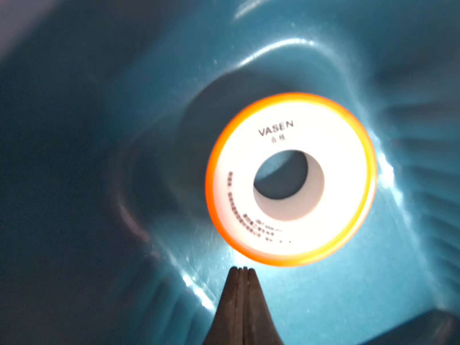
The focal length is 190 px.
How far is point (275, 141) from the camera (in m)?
0.071
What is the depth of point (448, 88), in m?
0.062
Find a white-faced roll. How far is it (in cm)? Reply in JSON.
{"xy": [289, 231], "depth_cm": 8.3}
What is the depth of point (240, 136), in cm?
7.0
